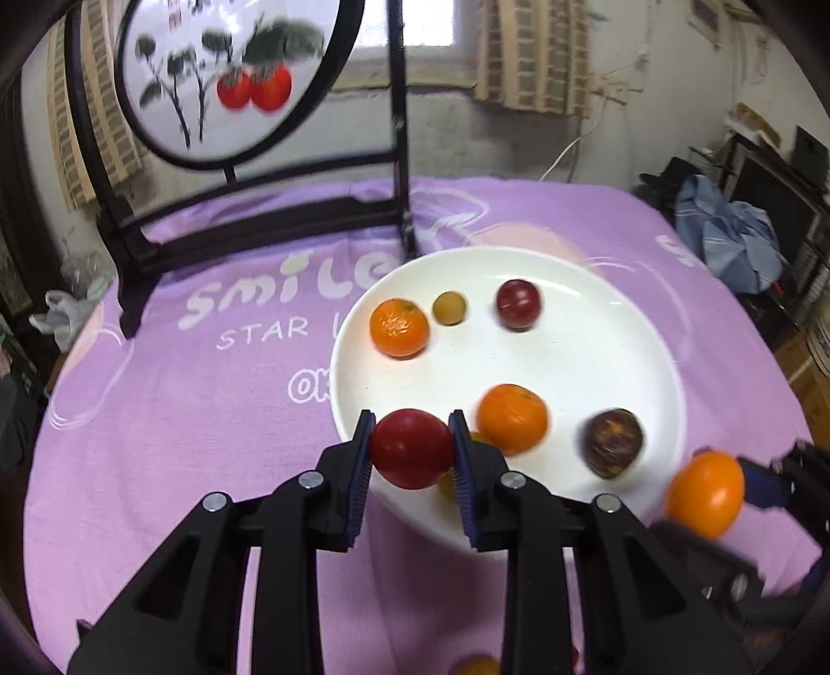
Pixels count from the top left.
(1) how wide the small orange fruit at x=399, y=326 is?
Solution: approximately 4.1cm
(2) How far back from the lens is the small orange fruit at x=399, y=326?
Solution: approximately 21.8cm
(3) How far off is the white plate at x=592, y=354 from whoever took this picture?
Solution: approximately 23.1cm
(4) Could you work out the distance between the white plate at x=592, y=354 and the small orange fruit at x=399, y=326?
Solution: approximately 15.8cm
